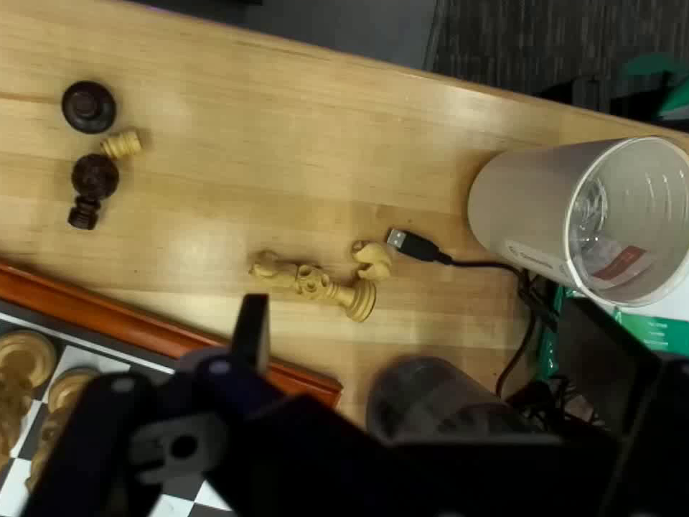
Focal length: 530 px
- Would you say the surface at (544, 424) or the white cup seen at (526, 208) is farther from the camera?
- The surface at (544, 424).
- please estimate depth for the bottle seen at (418, 391)
Answer in cm.
- 37.5 cm.
- Is the surface at (281, 80) set back farther from the camera than the surface at (463, 182)? Yes or no?
- No.
- Say how far the white cup seen at (526, 208) is from the surface at (281, 80). Answer in cm.
- 17.5 cm.
- Depth estimate for the surface at (634, 284), please. Answer in cm.
- 33.8 cm.
